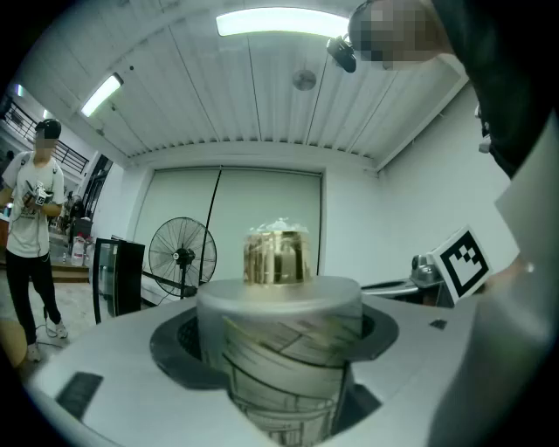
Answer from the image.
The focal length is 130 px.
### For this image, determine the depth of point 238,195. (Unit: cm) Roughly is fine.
205 cm.

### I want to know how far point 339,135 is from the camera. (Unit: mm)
1643 mm.

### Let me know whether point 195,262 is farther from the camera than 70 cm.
Yep.

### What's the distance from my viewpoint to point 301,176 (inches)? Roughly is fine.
82 in.

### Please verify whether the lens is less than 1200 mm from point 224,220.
Nope.

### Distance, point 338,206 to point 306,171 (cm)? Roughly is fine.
82 cm.

